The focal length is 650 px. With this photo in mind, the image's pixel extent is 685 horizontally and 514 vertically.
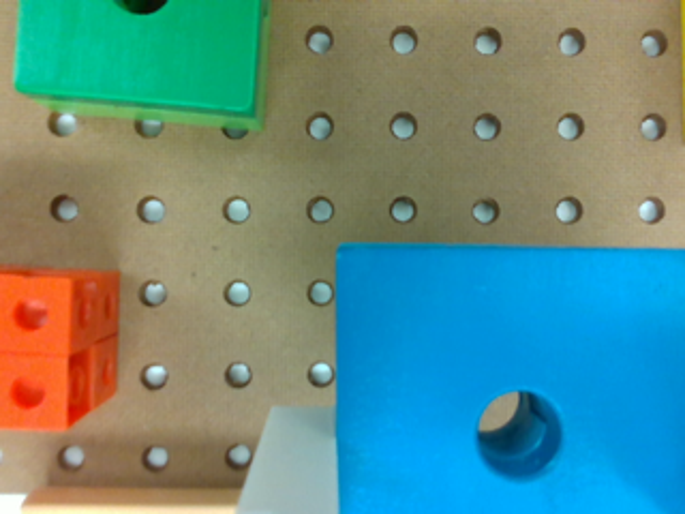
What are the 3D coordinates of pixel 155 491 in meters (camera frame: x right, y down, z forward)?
(-0.056, 0.070, 0.196)

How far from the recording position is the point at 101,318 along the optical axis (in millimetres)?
183

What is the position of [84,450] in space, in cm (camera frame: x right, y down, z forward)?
(-7.9, 5.9, 20.2)

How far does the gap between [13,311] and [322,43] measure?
0.373ft

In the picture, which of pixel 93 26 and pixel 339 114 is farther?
pixel 339 114

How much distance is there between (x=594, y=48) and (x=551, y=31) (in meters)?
0.01

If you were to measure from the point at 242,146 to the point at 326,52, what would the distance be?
38mm

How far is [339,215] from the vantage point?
200 millimetres

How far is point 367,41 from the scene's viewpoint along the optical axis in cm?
19.7

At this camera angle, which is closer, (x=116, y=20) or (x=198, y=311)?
(x=116, y=20)

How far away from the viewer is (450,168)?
0.20m

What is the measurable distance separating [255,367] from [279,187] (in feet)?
0.18

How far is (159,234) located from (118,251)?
0.043 feet

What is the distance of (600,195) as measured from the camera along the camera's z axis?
20.2cm

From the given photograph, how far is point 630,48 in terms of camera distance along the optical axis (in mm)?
200

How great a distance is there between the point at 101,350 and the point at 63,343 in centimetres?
2.5

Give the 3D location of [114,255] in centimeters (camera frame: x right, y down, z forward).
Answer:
(-6.9, 0.0, 19.8)

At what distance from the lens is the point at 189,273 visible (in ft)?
0.65

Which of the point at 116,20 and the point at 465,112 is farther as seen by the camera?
the point at 465,112

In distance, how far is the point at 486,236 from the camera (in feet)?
0.66

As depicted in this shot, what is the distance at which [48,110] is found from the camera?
196mm
